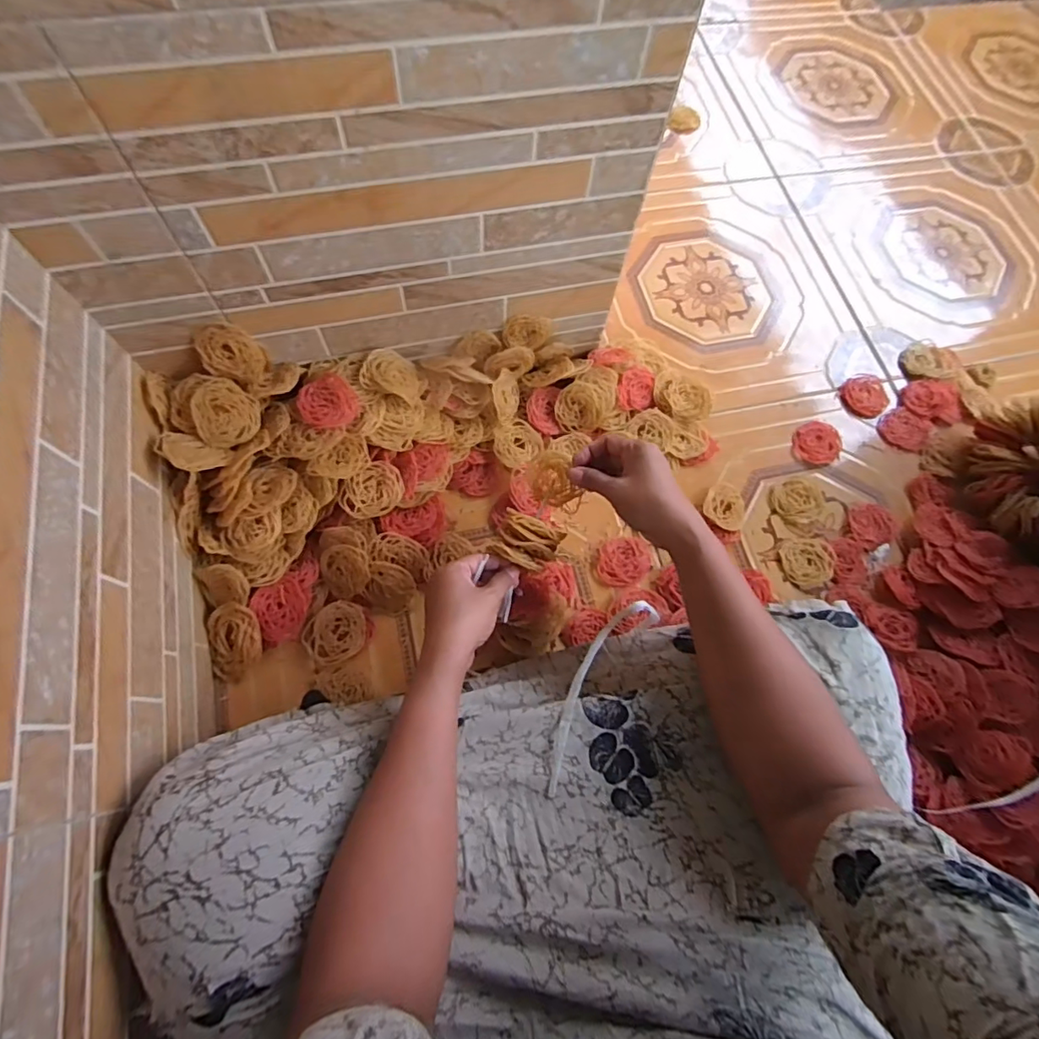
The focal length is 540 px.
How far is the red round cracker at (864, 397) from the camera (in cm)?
73.1
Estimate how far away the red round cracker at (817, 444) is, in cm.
70.4
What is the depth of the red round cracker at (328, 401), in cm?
56.8
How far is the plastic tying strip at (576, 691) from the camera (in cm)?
50.0
